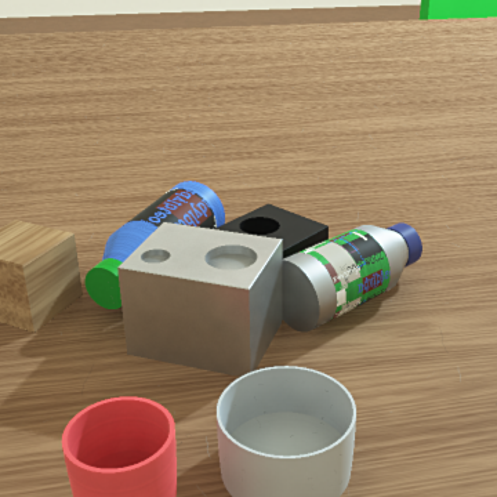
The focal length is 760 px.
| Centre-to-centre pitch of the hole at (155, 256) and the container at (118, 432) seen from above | 5.4 inches |
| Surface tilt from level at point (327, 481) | 88° |
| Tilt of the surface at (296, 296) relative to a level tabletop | 90° |
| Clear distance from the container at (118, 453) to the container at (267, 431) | 0.9 inches |
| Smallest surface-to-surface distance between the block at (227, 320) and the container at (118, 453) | 3.5 inches |
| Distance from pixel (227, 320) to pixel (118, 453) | 3.9 inches |
